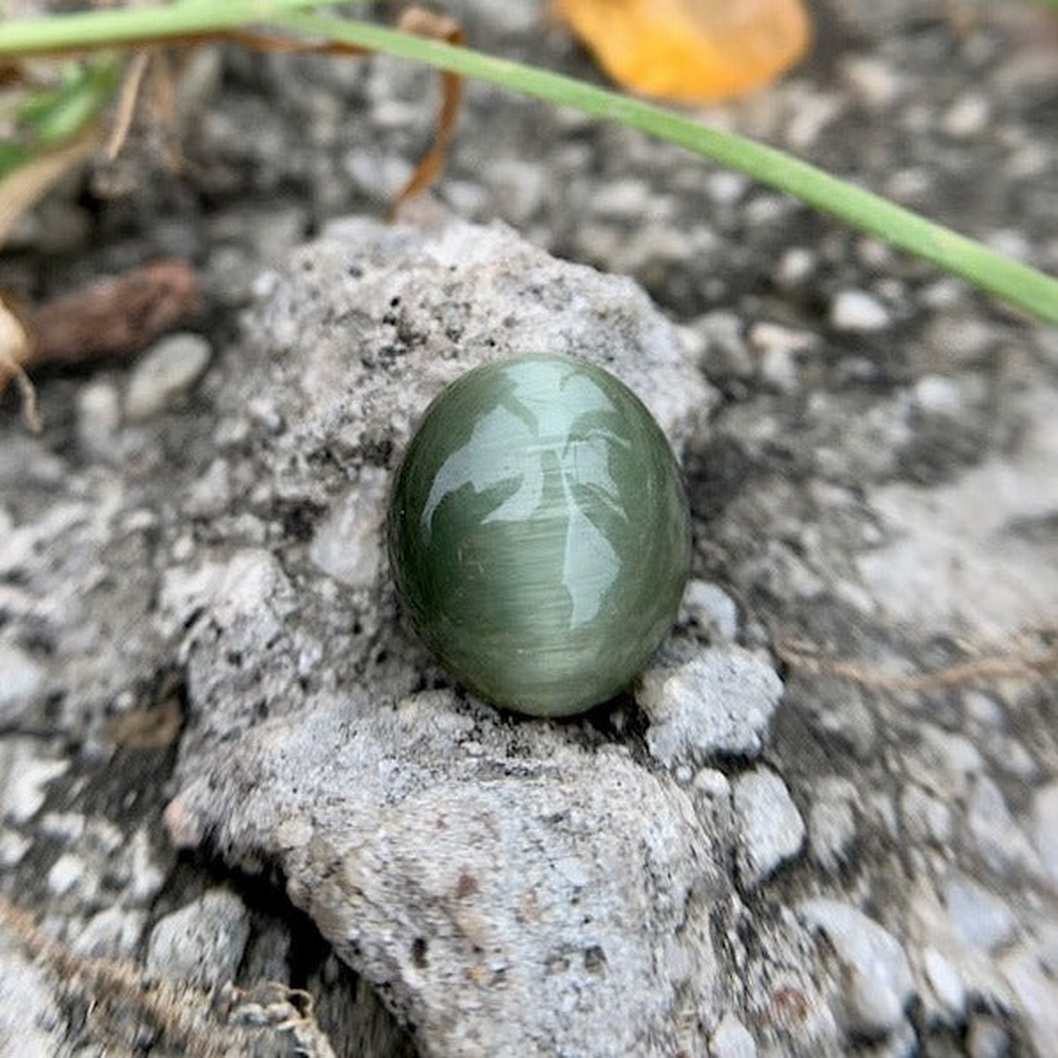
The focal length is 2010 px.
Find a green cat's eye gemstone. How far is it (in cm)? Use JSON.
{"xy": [541, 532], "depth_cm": 7.4}
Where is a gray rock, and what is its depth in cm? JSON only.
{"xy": [475, 867], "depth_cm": 7.3}
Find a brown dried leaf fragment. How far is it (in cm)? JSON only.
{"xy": [447, 101], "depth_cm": 9.7}
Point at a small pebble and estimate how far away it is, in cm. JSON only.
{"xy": [709, 706], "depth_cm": 8.0}
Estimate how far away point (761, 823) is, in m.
0.079
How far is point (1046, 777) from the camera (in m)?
0.082
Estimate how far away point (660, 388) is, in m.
0.086
